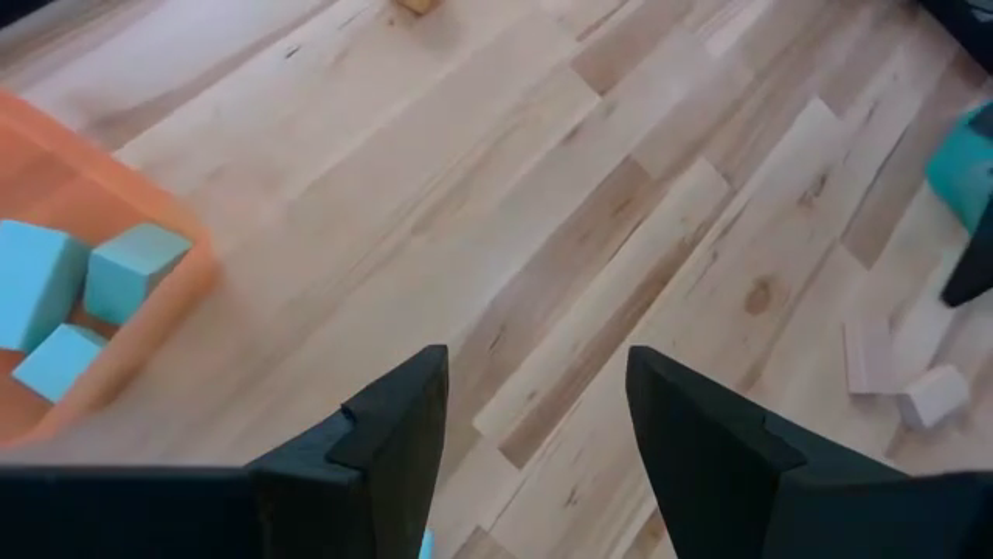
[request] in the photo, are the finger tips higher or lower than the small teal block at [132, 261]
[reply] The finger tips are lower in the photo.
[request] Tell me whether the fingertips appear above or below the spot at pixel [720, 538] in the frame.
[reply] In the frame, the fingertips are above the spot at pixel [720, 538].
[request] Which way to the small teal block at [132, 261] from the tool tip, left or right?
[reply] From what I can see, left.
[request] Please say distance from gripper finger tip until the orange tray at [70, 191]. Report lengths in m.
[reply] approx 0.320 meters
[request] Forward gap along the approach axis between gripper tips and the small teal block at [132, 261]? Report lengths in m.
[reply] That'd be 0.154 meters.
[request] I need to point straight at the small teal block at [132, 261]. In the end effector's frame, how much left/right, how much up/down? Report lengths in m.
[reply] Go 0.205 meters left and 0.023 meters down.
